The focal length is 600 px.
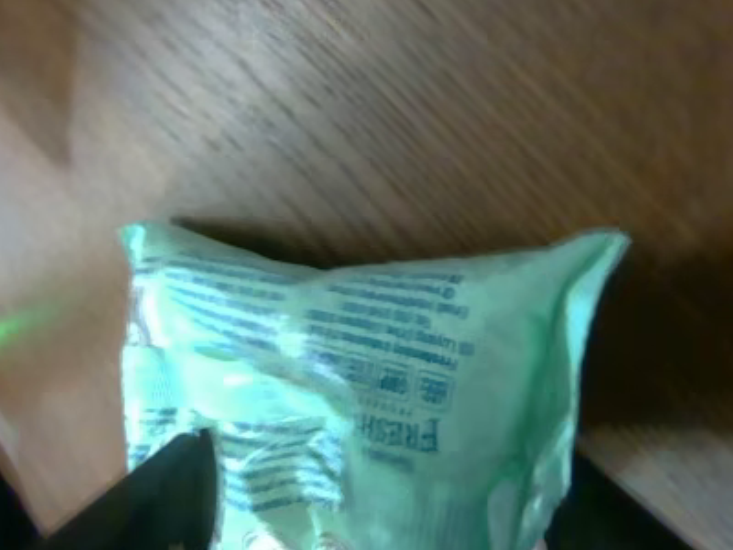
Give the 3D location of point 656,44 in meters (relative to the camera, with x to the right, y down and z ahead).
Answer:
(0.037, -0.030, 0.075)

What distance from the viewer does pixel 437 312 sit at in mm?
86

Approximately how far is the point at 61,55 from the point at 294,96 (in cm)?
8.6

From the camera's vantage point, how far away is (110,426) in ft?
0.74

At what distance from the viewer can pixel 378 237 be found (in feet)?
0.37

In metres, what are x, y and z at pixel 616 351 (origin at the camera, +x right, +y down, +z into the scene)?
(0.039, 0.012, 0.093)

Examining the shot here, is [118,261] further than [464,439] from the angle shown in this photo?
Yes

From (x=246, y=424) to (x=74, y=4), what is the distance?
0.12m

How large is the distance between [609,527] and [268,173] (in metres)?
0.09

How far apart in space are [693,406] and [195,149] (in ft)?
0.37

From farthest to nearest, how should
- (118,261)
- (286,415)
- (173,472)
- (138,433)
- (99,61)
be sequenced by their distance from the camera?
(118,261) → (99,61) → (138,433) → (286,415) → (173,472)

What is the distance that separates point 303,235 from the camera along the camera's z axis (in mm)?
126

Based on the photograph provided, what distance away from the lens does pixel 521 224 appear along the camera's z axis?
9.5 cm

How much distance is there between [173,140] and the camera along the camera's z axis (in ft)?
0.47

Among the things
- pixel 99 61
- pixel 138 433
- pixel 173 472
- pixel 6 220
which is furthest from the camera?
pixel 6 220

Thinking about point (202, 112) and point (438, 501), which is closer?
point (438, 501)

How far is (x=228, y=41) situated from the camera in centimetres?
12.0

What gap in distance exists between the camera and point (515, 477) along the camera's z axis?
83mm

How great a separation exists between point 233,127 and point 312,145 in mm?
23

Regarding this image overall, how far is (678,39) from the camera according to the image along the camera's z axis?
0.240ft

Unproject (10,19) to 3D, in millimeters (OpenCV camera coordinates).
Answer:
(-105, -75, 170)

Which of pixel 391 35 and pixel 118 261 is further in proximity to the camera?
pixel 118 261

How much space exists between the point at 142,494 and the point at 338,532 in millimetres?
40
